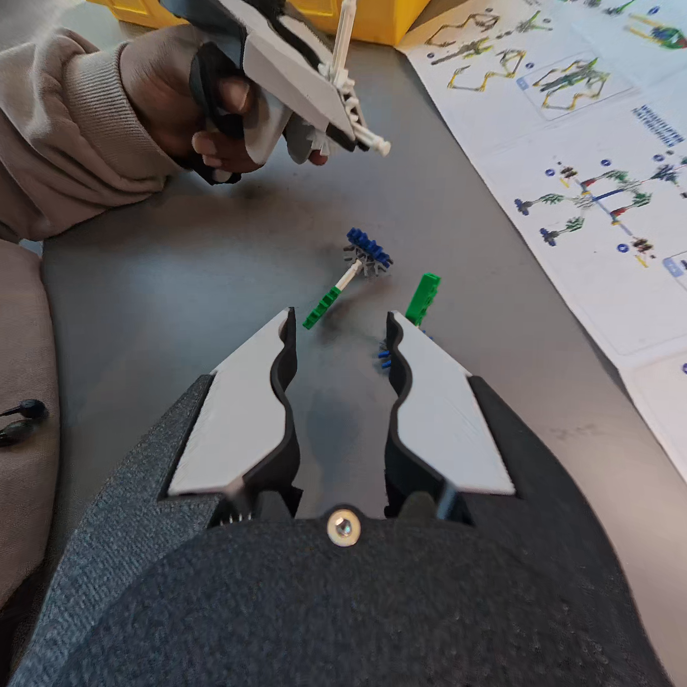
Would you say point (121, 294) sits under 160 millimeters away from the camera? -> No.
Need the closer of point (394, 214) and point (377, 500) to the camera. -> point (377, 500)
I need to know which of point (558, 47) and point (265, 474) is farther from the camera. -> point (558, 47)
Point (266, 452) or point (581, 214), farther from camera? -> point (581, 214)
